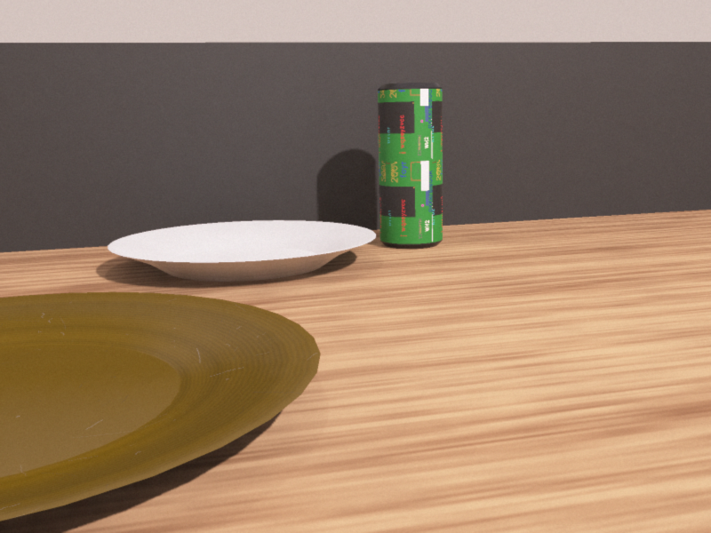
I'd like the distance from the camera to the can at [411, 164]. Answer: It's about 631 mm away.
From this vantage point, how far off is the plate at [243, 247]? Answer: Depth: 650 mm.
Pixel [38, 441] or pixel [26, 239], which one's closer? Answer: Pixel [38, 441] is closest.
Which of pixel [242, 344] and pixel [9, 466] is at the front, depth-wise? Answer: Closer: pixel [9, 466]
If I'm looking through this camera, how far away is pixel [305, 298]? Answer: Around 483 mm.
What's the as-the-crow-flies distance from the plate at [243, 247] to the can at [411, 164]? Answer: Best guess: 154 mm.
